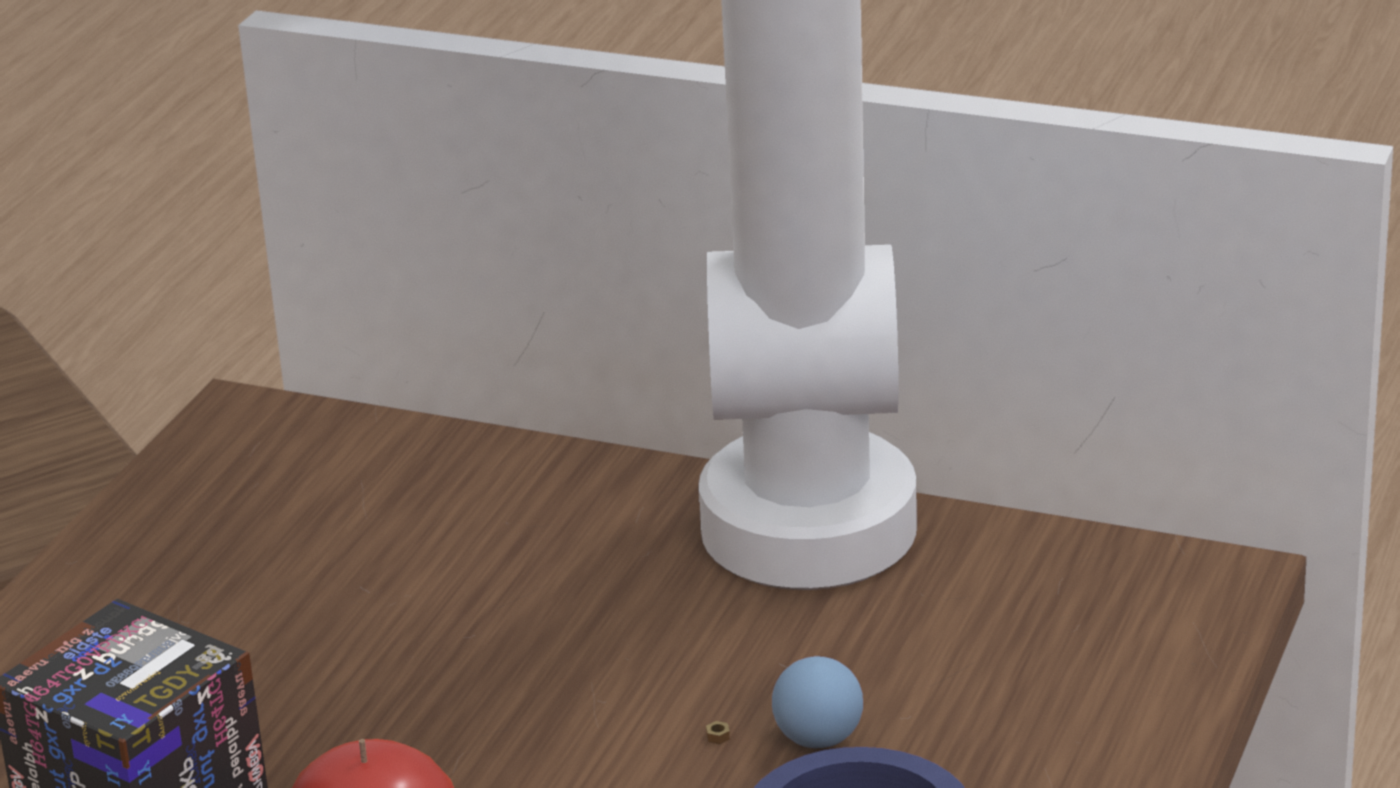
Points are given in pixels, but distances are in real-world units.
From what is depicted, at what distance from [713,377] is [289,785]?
26.5cm

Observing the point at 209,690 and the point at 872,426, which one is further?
the point at 872,426

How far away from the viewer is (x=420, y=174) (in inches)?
69.33

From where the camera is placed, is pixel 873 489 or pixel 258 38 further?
pixel 258 38

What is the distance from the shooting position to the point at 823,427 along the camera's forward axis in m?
1.54

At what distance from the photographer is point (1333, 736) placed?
5.654 ft

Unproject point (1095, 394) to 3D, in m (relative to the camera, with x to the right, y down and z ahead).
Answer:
(0.199, 0.000, 1.674)

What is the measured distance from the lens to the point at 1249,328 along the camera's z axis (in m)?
1.62

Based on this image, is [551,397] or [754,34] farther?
[551,397]

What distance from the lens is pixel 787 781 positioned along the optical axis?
1394mm

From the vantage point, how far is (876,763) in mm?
1403

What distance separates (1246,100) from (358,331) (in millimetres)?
2395

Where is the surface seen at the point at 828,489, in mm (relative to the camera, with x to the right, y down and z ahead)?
(60, 45, 1556)

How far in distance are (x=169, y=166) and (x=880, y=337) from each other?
2628mm

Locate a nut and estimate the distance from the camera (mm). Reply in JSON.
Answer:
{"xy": [717, 732], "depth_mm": 1466}

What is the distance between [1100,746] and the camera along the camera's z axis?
4.741 ft

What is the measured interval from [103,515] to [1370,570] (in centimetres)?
176.4

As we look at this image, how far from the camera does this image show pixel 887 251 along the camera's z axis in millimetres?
1529
